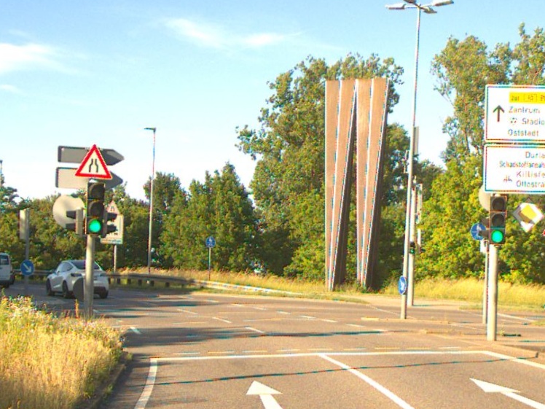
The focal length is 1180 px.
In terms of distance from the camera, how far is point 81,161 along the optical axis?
26228mm

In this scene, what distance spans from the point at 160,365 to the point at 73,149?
768cm

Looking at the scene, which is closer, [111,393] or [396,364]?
[111,393]

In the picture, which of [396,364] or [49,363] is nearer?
[49,363]

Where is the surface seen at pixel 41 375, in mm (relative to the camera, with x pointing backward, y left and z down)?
(-12537, 2453, 1738)

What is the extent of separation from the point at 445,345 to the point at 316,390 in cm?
934

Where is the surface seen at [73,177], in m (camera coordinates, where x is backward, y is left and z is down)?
(-26.75, 4.45, -0.56)

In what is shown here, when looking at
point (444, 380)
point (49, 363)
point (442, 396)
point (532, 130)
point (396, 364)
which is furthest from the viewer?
point (532, 130)

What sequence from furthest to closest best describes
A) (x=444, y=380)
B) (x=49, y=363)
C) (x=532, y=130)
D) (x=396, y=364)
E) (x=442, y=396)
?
1. (x=532, y=130)
2. (x=396, y=364)
3. (x=444, y=380)
4. (x=442, y=396)
5. (x=49, y=363)

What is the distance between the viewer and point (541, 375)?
59.8ft

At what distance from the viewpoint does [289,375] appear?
18.0 metres

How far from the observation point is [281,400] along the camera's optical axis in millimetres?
14646

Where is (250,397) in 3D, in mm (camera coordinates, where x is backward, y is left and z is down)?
(-15173, 284, 2389)

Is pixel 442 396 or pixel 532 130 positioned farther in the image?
pixel 532 130

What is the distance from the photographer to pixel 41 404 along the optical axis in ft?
38.4

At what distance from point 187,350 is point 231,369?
16.3 feet

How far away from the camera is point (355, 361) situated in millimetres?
20694

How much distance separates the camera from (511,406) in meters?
14.0

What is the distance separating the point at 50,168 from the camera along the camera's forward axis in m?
26.4

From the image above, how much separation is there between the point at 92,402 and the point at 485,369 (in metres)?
7.50

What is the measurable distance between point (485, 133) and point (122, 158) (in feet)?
27.8

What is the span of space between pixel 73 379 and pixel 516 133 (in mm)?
16915

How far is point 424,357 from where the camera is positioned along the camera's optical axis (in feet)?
70.5
